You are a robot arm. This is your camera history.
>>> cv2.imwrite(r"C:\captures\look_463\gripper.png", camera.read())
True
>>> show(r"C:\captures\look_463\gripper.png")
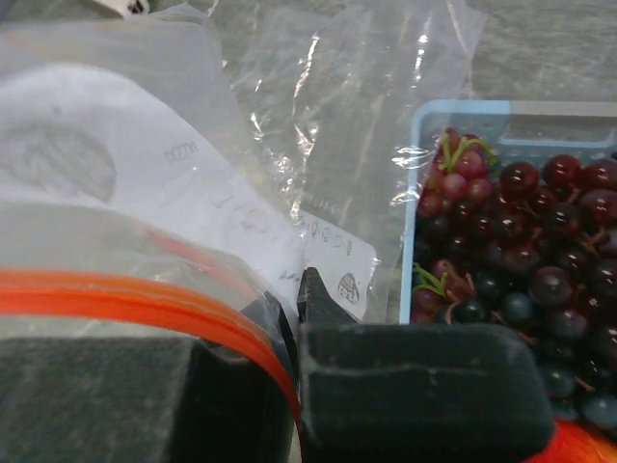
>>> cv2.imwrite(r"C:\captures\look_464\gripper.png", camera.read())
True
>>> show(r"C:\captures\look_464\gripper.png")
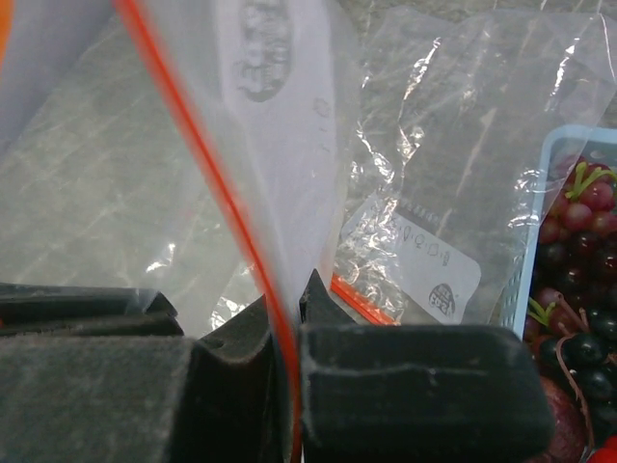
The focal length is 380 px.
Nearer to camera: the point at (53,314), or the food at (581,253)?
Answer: the point at (53,314)
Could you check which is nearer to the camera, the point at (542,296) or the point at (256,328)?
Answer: the point at (256,328)
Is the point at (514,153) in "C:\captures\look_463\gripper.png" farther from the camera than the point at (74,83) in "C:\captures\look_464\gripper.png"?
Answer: nope
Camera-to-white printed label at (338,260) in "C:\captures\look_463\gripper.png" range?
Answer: around 12.6 inches
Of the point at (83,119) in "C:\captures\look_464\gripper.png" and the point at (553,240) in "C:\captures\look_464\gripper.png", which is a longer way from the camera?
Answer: the point at (83,119) in "C:\captures\look_464\gripper.png"
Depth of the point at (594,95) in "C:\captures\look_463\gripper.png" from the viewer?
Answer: around 13.4 inches
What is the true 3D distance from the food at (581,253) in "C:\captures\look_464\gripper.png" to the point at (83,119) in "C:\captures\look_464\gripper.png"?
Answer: around 20.7 inches
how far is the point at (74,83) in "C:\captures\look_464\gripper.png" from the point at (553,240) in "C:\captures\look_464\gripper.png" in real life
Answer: around 21.9 inches
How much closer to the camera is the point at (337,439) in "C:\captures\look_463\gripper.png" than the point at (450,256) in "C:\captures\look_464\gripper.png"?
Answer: 11.5 inches
